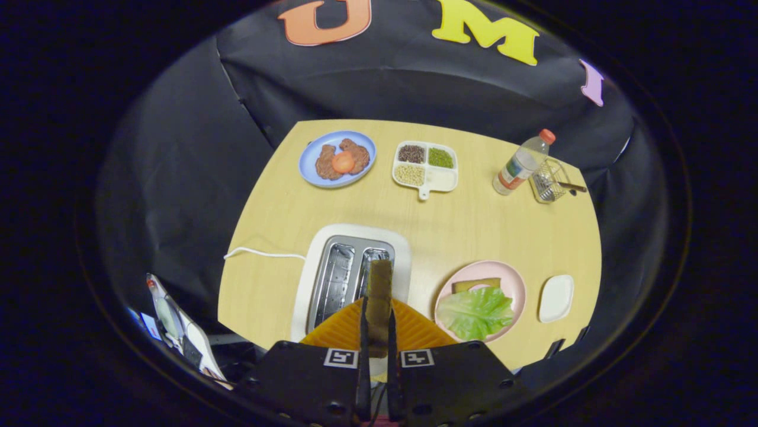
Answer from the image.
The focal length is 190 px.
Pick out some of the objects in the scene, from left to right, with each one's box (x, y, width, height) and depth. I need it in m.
blue plate: [299, 130, 78, 58], 0.457 m
brown meat patty: [316, 144, 27, 36], 0.440 m
tomato slice: [332, 151, 23, 23], 0.438 m
brown meat patty: [339, 138, 31, 37], 0.453 m
white divided tray: [392, 141, 66, 59], 0.427 m
pink plate: [435, 260, 91, 82], 0.315 m
green lettuce leaf: [436, 287, 77, 53], 0.279 m
clear plastic bottle: [493, 129, 62, 66], 0.267 m

